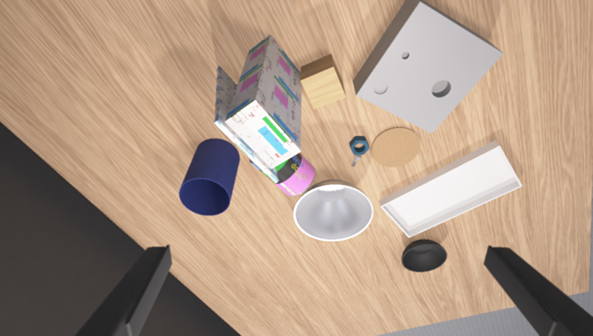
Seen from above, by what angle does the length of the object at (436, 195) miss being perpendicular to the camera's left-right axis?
~50°
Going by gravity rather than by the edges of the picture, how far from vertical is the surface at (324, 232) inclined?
~23°
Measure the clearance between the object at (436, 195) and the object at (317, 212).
~5 centimeters
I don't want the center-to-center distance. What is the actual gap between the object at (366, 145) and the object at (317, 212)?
~5 centimeters
